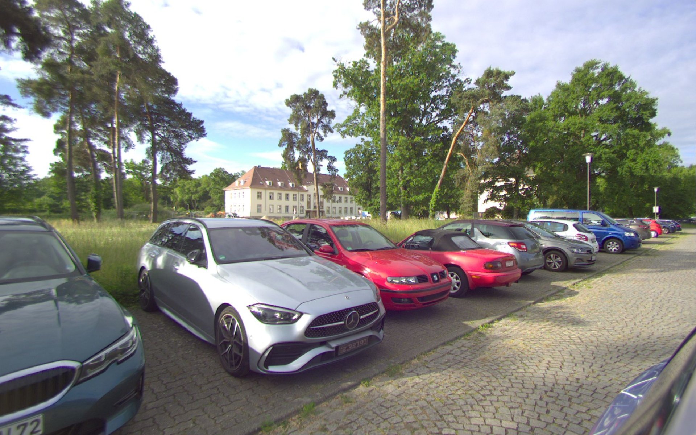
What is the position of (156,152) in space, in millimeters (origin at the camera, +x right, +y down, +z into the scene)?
(-20963, -6530, 40342)

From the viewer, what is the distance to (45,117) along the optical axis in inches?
1239

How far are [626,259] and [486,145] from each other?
32.5 metres

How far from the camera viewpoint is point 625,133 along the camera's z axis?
5373 centimetres

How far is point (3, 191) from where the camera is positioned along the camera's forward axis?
74650mm

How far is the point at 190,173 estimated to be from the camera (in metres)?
45.8

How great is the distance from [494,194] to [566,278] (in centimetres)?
4801

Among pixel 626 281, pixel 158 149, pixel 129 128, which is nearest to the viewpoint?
pixel 626 281

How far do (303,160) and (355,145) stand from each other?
19.3 m

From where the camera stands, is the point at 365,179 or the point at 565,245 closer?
the point at 565,245

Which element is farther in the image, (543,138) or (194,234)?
(543,138)

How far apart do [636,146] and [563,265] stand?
59011 mm

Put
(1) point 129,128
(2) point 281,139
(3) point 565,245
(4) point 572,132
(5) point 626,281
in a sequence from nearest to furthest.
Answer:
(5) point 626,281, (3) point 565,245, (1) point 129,128, (2) point 281,139, (4) point 572,132

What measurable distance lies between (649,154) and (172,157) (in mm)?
67411

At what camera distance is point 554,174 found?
54305 mm

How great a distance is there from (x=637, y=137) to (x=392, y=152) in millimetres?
39828

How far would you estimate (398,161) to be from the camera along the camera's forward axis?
48493 mm

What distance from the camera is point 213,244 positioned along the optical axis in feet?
14.4

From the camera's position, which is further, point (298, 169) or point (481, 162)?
point (298, 169)

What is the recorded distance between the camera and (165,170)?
150ft

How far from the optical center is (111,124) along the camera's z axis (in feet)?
131

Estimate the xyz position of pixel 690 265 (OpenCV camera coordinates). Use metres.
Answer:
(10.87, 1.57, 11.25)

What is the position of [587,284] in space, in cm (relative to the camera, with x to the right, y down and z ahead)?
(577, 163, 852)
